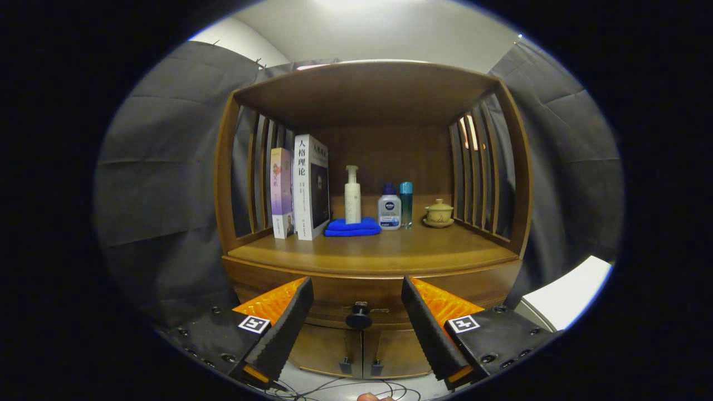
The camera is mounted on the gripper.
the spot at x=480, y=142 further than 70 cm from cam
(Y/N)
N
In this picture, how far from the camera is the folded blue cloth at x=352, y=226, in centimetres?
approx. 43.3 cm
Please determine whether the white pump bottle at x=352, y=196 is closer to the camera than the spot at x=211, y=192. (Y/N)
Y
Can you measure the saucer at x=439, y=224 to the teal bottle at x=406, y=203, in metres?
approx. 0.111 m
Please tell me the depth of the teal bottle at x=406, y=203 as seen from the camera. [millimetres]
approx. 477 mm
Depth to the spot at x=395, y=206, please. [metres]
approx. 0.461 m
